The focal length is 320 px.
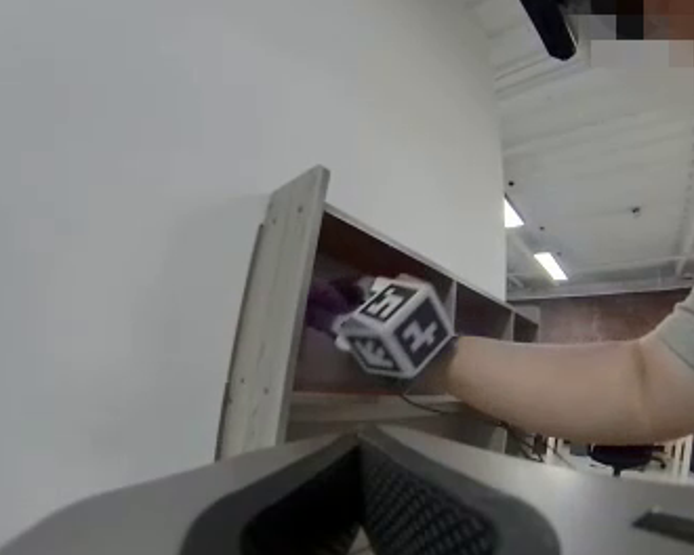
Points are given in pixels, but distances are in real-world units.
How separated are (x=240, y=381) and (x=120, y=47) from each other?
48.0 cm

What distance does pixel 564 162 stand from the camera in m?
2.438

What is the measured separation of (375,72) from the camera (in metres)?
0.692

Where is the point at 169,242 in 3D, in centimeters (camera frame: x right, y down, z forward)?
(-22.1, -4.4, 36.1)

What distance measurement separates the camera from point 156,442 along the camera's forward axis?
0.323 meters

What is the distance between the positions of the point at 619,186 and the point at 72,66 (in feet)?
12.531

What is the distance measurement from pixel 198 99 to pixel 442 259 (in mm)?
655

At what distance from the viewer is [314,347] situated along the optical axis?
0.497 m

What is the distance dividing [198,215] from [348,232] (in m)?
0.199

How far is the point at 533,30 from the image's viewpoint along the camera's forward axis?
137.9cm

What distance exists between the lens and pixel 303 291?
12.96 inches

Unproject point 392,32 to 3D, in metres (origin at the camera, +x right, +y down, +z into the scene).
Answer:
(0.134, -0.705, 0.776)

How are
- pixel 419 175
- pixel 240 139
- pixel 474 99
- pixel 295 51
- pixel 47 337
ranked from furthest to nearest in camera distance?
pixel 474 99 → pixel 419 175 → pixel 295 51 → pixel 240 139 → pixel 47 337

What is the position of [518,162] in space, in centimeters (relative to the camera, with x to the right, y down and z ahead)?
(155.9, -104.1, 260.6)

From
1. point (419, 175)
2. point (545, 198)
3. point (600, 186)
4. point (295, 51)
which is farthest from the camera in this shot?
point (545, 198)

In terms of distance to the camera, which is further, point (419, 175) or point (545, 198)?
point (545, 198)

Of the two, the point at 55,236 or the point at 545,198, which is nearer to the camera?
the point at 55,236

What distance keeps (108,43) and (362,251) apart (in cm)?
46.9

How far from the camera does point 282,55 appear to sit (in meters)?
0.507

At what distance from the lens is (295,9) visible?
53.6 cm

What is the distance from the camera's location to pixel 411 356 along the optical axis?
285mm

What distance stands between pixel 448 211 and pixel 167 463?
0.848 meters
